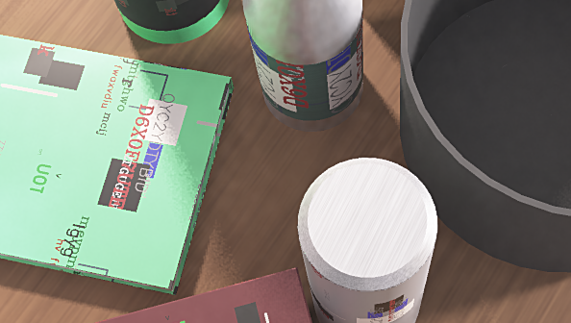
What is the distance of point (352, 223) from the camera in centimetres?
36.1

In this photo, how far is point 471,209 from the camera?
0.444m

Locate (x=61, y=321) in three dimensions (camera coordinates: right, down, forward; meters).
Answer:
(-0.114, 0.081, 0.494)

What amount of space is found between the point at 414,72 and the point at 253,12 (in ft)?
0.405

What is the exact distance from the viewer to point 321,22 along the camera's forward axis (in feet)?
1.403

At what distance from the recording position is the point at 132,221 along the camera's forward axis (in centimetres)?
49.6

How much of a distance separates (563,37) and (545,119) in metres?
0.051

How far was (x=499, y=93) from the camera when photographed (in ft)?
1.695

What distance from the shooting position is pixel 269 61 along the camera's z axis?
17.97 inches

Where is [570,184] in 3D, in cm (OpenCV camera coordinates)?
(14.8, 1.2, 49.5)

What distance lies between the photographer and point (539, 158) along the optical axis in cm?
50.1

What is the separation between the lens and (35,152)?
51.4 cm

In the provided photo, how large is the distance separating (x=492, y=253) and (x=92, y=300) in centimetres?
20.5

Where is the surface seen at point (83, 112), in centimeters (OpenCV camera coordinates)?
(-10.8, -2.6, 52.1)

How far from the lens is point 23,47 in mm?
538
